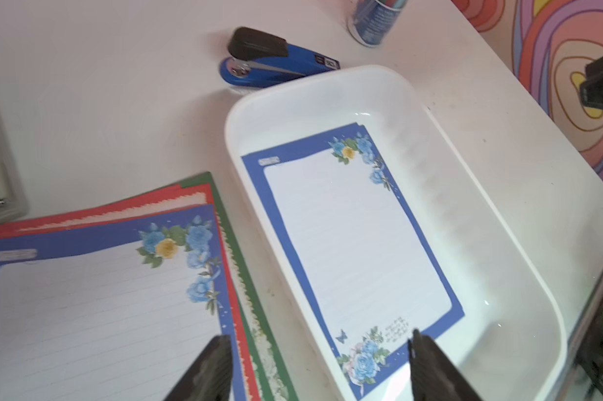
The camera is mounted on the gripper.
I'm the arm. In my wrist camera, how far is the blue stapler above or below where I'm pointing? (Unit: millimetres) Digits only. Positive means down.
-19
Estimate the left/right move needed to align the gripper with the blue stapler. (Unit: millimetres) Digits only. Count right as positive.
-65
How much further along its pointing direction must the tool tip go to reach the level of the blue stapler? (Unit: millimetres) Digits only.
335
